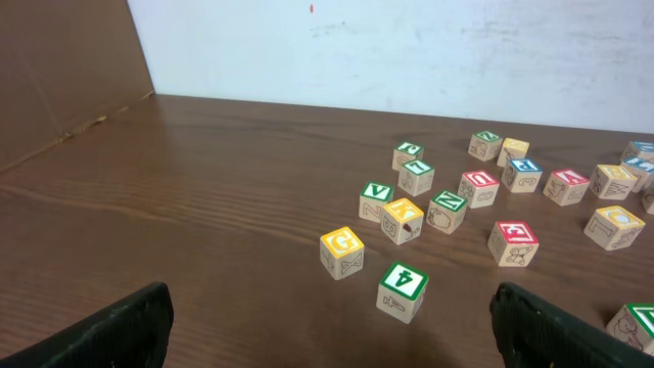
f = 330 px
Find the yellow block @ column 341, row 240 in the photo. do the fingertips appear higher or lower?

lower

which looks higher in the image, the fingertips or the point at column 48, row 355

the fingertips

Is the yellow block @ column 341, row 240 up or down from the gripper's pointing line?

down

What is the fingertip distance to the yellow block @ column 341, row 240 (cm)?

20.2

